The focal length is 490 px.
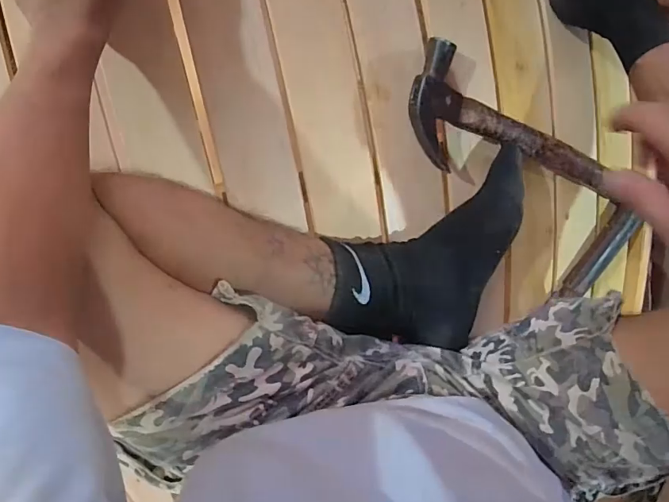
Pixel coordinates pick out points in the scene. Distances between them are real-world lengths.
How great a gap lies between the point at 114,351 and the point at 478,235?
0.355 meters

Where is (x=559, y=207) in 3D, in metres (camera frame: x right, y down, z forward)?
(0.284, -0.060, 0.565)

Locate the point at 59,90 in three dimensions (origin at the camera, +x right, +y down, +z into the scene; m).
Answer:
(-0.167, -0.107, 0.261)

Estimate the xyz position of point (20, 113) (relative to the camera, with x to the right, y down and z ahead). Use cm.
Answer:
(-17.9, -8.8, 23.6)

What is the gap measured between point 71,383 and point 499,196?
0.415 metres

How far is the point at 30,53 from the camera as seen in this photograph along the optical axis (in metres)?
0.265

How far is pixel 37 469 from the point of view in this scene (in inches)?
6.11

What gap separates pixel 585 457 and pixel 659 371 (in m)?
0.100

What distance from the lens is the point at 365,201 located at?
49.2 centimetres

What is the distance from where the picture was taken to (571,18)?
456mm

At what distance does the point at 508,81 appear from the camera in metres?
0.494

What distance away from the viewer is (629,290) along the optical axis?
624 mm

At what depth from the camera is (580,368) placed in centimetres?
37.2

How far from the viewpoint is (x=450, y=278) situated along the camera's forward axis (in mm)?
475

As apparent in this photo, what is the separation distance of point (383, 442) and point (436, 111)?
302 mm

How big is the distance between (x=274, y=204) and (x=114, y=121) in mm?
171

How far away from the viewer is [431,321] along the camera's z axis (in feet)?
1.546
